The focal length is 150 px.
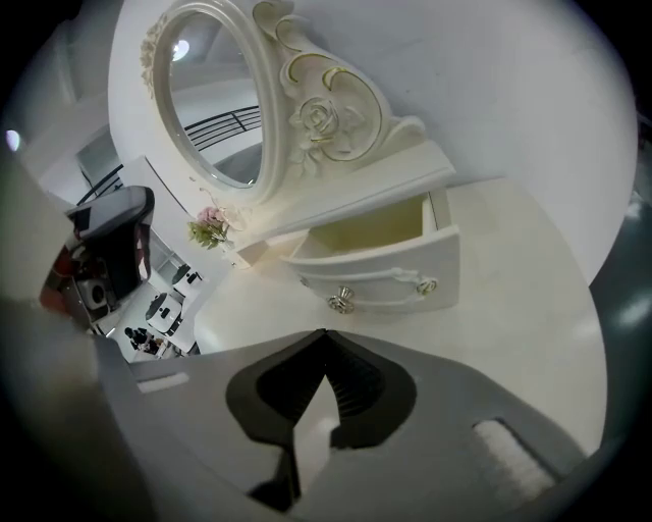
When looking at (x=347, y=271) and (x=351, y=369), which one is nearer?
(x=351, y=369)

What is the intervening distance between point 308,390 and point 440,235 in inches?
4.82

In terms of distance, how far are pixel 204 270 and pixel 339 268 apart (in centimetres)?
132.8

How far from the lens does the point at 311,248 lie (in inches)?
7.52

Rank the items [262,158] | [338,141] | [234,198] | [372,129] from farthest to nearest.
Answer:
[234,198] → [262,158] → [338,141] → [372,129]

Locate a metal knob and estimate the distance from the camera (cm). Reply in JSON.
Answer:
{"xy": [342, 301], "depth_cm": 12.5}

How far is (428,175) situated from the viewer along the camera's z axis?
9.0 centimetres

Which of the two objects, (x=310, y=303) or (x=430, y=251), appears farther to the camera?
(x=310, y=303)

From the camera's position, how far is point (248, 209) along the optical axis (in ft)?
1.498

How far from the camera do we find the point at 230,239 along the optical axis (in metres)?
0.689

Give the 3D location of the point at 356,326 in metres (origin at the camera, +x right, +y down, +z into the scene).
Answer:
(0.031, 0.070, 0.148)

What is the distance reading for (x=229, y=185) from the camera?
433 millimetres

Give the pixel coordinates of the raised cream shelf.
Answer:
(402, 168)

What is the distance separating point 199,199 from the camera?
600mm

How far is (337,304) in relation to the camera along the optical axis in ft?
0.414

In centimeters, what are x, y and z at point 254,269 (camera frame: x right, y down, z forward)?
(-23.6, 3.8, 47.9)

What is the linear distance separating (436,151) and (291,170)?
25.2 cm

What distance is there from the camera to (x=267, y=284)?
0.351 metres

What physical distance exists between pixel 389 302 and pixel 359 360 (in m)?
0.061
